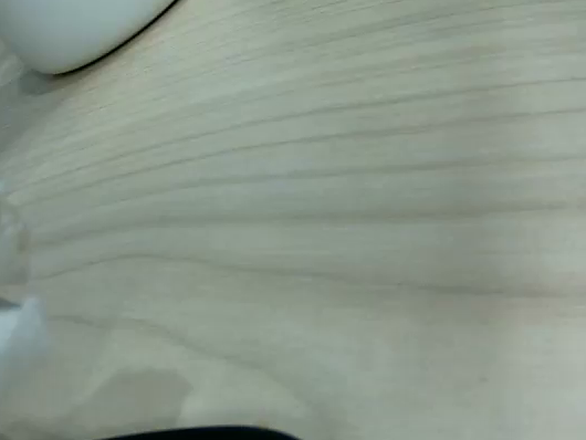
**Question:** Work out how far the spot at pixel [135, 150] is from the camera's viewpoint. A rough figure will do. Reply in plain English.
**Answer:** By my estimate, the spot at pixel [135, 150] is 14 cm from the camera.

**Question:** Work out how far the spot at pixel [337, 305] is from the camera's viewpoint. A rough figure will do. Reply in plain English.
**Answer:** By my estimate, the spot at pixel [337, 305] is 9 cm from the camera.

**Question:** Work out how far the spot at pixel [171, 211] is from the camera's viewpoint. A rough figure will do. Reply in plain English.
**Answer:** By my estimate, the spot at pixel [171, 211] is 12 cm from the camera.

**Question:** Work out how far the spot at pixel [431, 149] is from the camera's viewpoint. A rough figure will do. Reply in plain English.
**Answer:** By my estimate, the spot at pixel [431, 149] is 10 cm from the camera.

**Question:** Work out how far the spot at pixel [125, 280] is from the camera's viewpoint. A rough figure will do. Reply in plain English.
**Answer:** By my estimate, the spot at pixel [125, 280] is 11 cm from the camera.

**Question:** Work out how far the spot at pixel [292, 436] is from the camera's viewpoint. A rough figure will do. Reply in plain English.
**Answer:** By my estimate, the spot at pixel [292, 436] is 8 cm from the camera.

